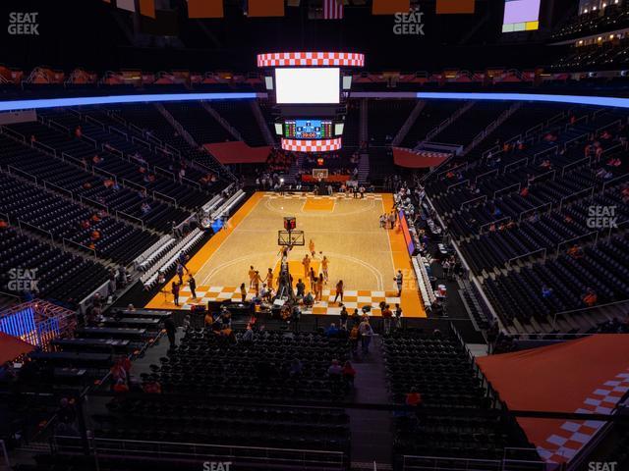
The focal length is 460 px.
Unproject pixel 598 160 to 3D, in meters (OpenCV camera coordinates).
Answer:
(14.39, -3.82, 23.53)

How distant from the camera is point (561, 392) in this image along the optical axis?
8.29 metres

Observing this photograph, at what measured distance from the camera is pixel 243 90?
141ft

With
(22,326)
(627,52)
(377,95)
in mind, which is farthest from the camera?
(377,95)

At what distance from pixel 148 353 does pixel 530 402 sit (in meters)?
10.8

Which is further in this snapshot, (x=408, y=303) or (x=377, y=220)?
(x=377, y=220)

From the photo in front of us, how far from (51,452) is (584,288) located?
15288 millimetres

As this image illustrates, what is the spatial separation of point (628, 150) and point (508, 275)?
1022cm

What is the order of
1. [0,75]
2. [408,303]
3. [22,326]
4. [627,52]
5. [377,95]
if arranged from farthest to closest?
1. [377,95]
2. [627,52]
3. [0,75]
4. [408,303]
5. [22,326]

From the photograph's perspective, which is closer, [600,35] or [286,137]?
[286,137]

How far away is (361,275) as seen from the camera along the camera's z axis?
838 inches

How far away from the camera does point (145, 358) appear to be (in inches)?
550

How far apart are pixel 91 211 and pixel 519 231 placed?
20928mm

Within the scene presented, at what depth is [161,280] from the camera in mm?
20547

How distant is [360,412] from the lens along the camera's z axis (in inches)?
409

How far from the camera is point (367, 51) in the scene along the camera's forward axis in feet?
148

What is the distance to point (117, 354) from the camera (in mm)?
13805

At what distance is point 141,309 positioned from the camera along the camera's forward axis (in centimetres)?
1700

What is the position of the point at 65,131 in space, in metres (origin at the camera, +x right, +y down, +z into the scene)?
(-16.21, -6.74, 30.16)

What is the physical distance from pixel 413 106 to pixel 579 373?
42.4 metres

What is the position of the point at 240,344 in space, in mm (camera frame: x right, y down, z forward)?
(-2223, 3283, 13891)

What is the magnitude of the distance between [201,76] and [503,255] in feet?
102
